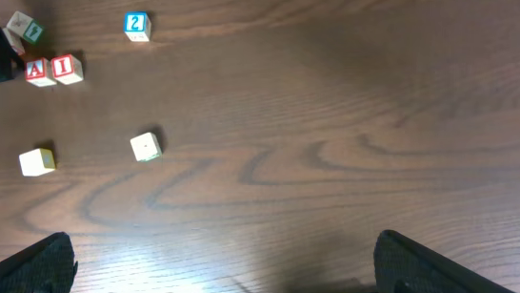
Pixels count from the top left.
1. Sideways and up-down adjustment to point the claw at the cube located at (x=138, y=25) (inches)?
4.6 inches to the left, then 1.6 inches up
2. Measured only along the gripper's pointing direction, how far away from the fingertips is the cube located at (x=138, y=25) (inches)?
15.5 inches
